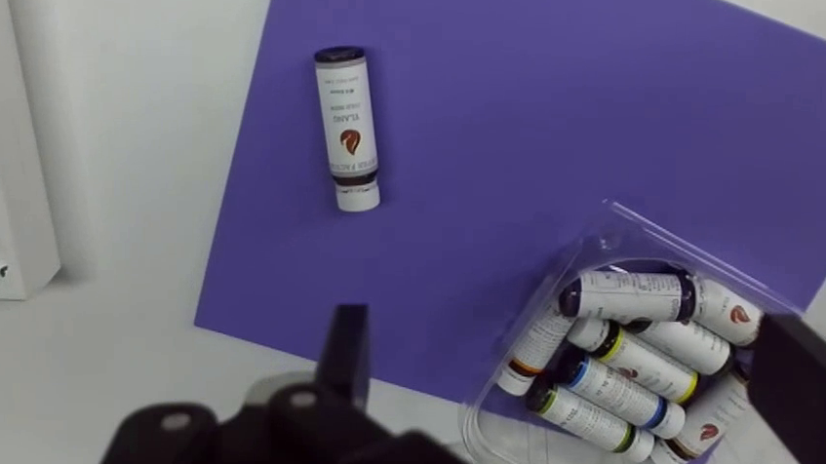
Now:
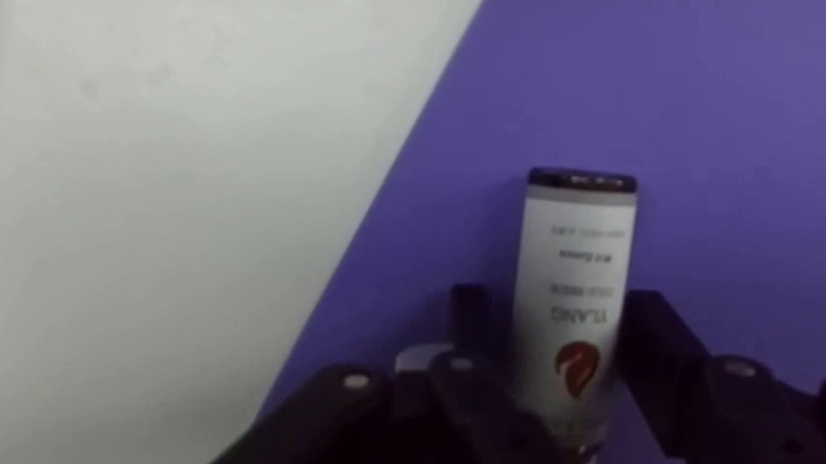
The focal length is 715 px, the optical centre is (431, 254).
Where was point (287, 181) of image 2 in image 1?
[209, 75]
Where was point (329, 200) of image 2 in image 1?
[231, 81]
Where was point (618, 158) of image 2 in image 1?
[361, 37]
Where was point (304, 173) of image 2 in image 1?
[216, 70]
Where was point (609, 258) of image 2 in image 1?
[353, 90]
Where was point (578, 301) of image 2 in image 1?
[343, 112]
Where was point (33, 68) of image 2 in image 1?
[75, 42]
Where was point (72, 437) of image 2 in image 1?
[143, 214]
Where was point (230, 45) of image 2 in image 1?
[164, 14]
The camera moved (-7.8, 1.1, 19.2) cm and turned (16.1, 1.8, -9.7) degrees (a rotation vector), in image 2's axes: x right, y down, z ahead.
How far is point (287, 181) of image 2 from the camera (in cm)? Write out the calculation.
Match in image 1: (209, 75)
Lens distortion: small
Corrected for the turn = (209, 75) rotated by (-16.1, -1.8, 9.7) degrees = (209, 242)
Disparity in x = 209 − 287 = -78 px
Pixels from centre = 209 − 431 = -222 px
Depth = (focal length × move right − pixels from centre × move ahead) ÷ disparity = (715 × (-7.8) − (-222) × 19.2) ÷ (-78) = (-5577 − (-4262.4)) ÷ (-78) = -1314.6 ÷ (-78) = 16.9 cm
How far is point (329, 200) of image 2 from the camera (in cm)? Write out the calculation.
Match in image 1: (231, 81)
Lens distortion: small
Corrected for the turn = (231, 81) rotated by (-16.1, -1.8, 9.7) degrees = (228, 252)
Disparity in x = 228 − 329 = -101 px
Pixels from centre = 228 − 431 = -203 px
Depth = (focal length × move right − pixels from centre × move ahead) ÷ disparity = (715 × (-7.8) − (-203) × 19.2) ÷ (-101) = (-5577 − (-3897.6)) ÷ (-101) = -1679.4 ÷ (-101) = 16.6 cm
